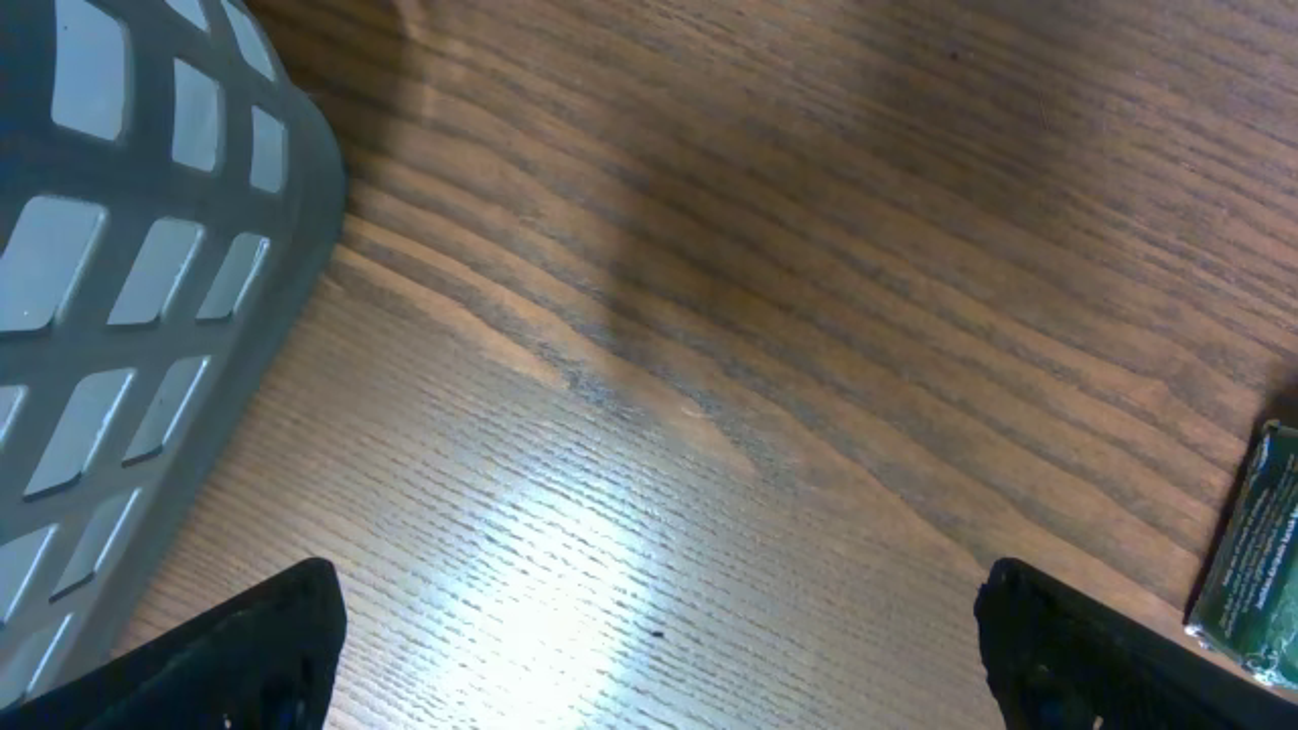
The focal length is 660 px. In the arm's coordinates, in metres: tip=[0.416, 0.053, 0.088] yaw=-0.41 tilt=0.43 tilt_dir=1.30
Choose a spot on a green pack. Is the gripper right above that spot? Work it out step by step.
Green pack: at (1242, 625)
Where the gripper would land: (673, 471)
Offset right in the image ≈ 0.151 m
Offset up in the image ≈ -0.035 m
Image right, in the arm's axes = (cos(yaw), sin(yaw)) = (cos(-0.41), sin(-0.41)) = (0.917, -0.399)
Image up, in the arm's axes = (-sin(yaw), cos(yaw)) = (0.399, 0.917)
Move = offset right × image right + offset up × image up = 0.151 × (0.917, -0.399) + (-0.035) × (0.399, 0.917) = (0.125, -0.092) m
Target = tip + move = (0.416, 0.053) + (0.125, -0.092) = (0.541, -0.039) m
Length of the move = √(0.125² + (-0.092)²) = 0.155 m
Lined up (within 0.02 m)? 0.155 ≥ 0.02, so no
